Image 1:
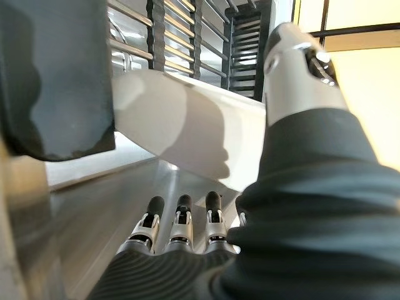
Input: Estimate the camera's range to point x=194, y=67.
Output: Around 10.9 in
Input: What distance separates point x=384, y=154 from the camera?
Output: Around 15.8 in
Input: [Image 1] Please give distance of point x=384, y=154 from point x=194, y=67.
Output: Around 17.0 in
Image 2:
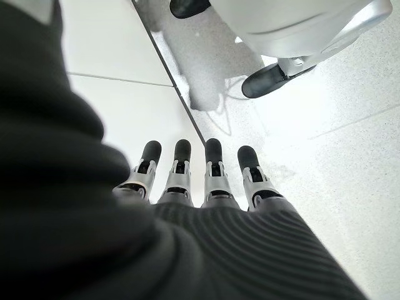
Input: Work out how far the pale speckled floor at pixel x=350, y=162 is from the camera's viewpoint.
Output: Around 20.6 in
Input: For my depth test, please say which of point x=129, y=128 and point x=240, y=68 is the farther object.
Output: Point x=240, y=68
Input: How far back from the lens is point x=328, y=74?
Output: Around 19.5 in
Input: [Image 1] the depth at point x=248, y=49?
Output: Around 13.9 in
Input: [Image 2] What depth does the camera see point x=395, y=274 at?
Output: Around 21.2 in
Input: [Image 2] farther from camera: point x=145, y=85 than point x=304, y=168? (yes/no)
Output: No
